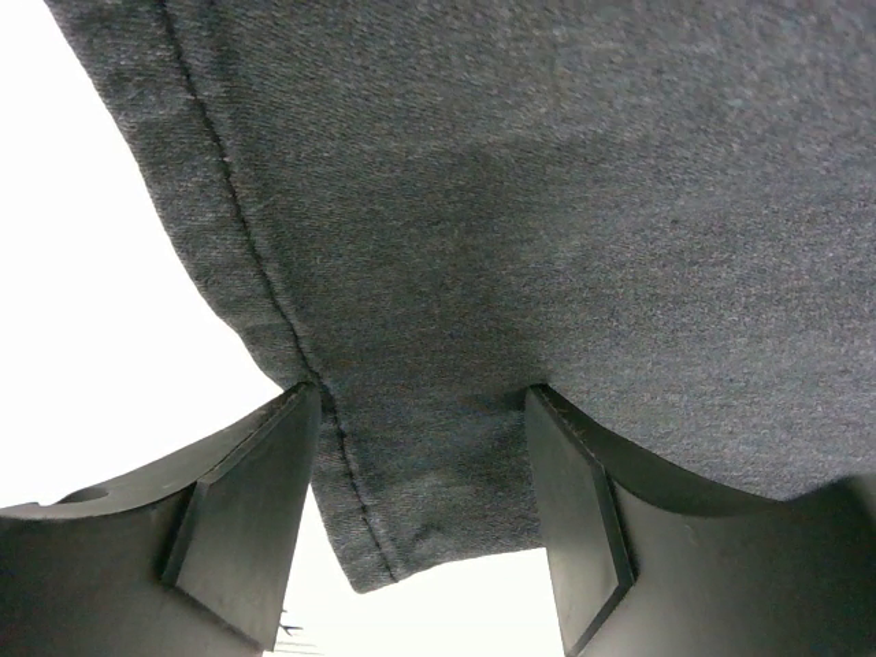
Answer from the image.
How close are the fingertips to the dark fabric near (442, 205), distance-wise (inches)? 2.2
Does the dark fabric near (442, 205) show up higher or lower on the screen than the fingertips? higher
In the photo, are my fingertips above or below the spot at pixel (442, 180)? below
